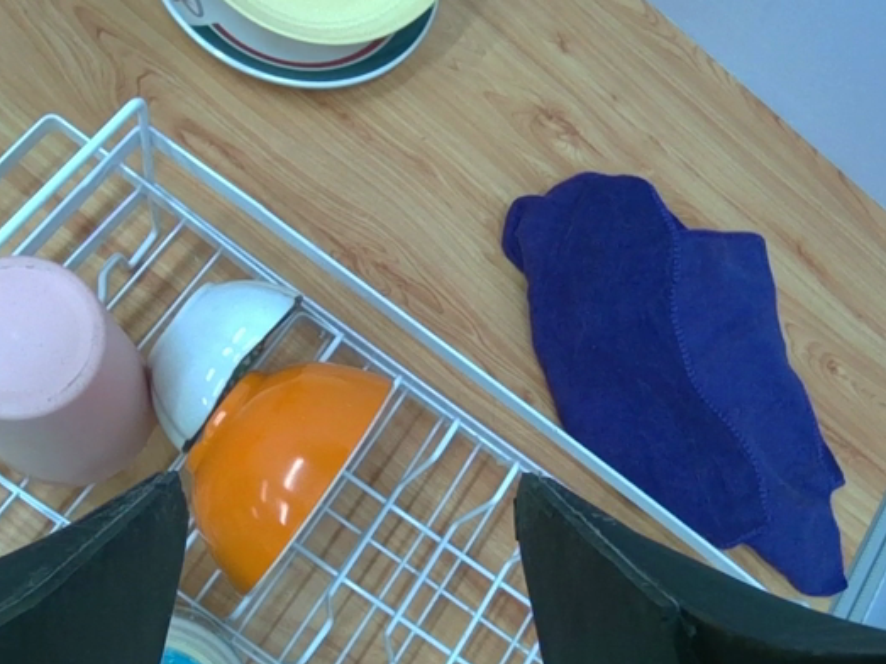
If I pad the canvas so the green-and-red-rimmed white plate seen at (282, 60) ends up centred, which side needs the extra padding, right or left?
Left.
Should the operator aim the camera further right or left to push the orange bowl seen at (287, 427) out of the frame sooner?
Right.
